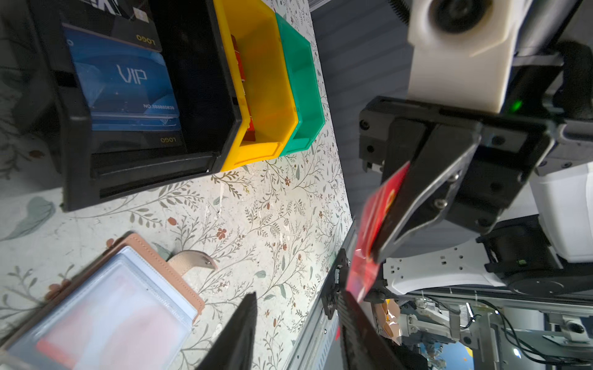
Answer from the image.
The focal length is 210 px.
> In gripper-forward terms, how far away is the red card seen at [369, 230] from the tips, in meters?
0.011
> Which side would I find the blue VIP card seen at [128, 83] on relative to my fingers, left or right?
left
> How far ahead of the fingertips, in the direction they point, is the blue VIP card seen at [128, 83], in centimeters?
12.3
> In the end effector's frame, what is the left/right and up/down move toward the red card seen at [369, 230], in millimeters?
right by 32 / up by 30
